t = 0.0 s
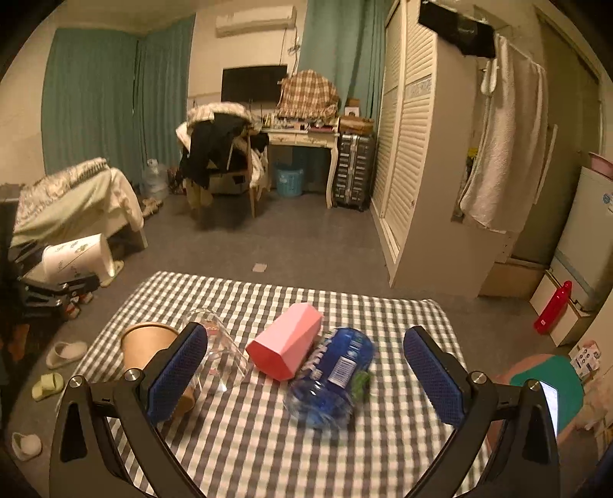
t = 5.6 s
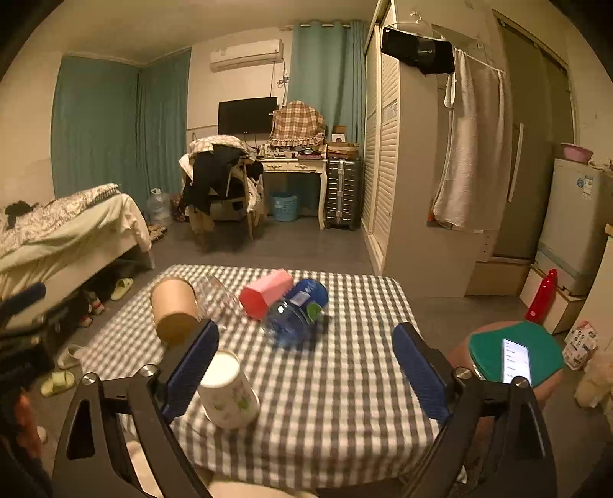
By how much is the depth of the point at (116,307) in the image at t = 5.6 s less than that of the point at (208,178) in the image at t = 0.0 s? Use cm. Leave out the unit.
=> 44.7
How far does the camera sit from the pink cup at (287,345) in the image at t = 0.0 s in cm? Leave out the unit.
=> 24.9
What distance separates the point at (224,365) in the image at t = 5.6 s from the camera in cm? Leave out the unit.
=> 21.3
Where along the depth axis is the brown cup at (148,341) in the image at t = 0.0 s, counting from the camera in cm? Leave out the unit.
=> 20.3
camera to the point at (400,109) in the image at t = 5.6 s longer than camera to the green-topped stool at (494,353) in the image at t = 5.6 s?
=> Yes.
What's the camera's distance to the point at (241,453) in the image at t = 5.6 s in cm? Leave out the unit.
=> 19.0
